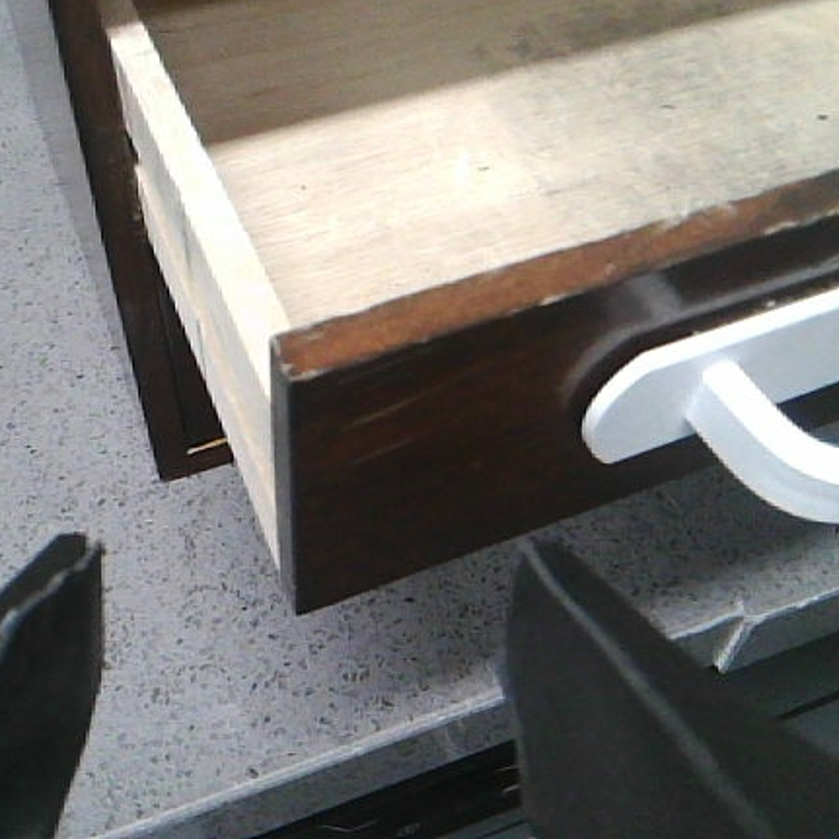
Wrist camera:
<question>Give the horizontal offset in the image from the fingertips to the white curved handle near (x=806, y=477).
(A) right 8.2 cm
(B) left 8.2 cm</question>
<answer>A</answer>
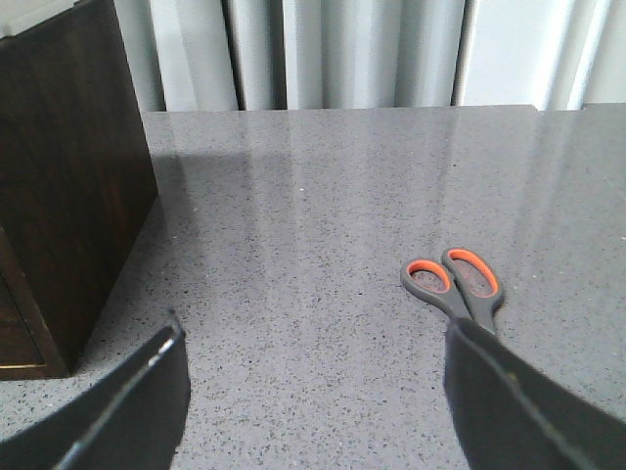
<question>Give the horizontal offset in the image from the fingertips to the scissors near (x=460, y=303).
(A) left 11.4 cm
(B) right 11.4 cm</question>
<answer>B</answer>
